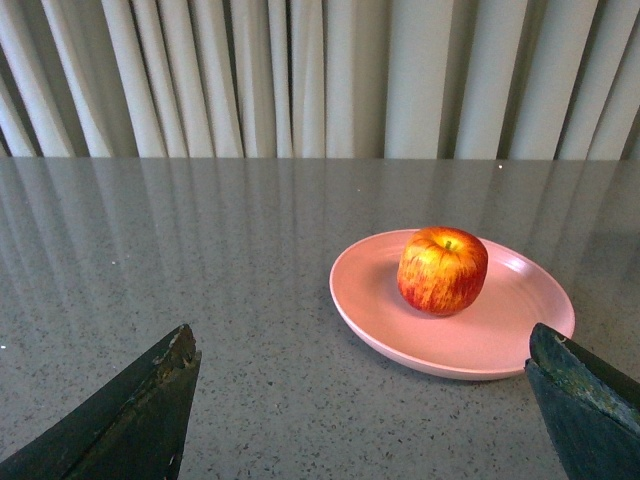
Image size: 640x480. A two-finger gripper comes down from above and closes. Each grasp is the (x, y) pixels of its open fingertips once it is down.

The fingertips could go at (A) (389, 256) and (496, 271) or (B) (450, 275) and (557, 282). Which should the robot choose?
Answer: A

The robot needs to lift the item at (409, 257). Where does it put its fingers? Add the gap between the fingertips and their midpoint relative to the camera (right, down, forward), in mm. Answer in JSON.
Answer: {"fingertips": [[387, 264], [498, 285]], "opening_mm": 89, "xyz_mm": [99, 24, 327]}

